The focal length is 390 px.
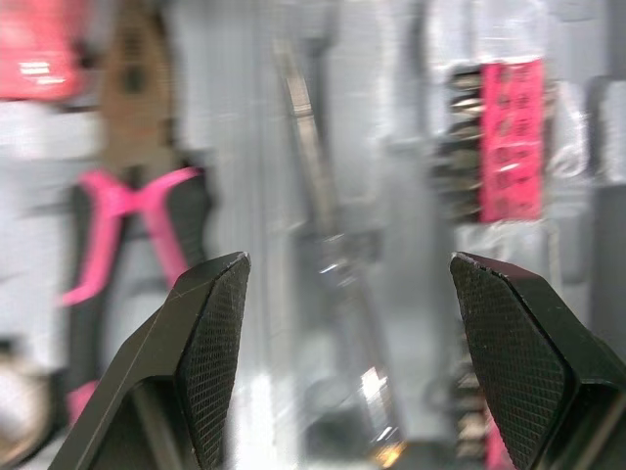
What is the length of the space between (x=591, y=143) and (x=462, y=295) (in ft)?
0.21

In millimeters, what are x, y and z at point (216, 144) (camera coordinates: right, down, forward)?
(-31, -28, 121)

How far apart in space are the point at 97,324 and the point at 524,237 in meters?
0.14

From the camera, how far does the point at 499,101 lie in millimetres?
113

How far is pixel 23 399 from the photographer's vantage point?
132mm

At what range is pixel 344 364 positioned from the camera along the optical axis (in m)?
0.13

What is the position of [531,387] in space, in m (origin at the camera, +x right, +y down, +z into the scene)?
(0.038, 0.027, 0.066)

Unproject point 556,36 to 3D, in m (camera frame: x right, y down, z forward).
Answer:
(0.074, -0.060, 0.117)

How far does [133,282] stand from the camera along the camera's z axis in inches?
5.03

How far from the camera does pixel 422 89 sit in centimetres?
12.0

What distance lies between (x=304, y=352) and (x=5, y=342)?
0.351ft

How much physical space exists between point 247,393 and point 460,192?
0.303ft

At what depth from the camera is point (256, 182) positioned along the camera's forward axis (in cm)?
11.9

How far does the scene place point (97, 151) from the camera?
12.5 centimetres

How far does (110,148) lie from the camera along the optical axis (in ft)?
0.40

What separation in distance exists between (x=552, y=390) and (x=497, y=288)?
22 mm

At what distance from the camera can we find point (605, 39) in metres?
0.12

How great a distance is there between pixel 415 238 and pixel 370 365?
44mm
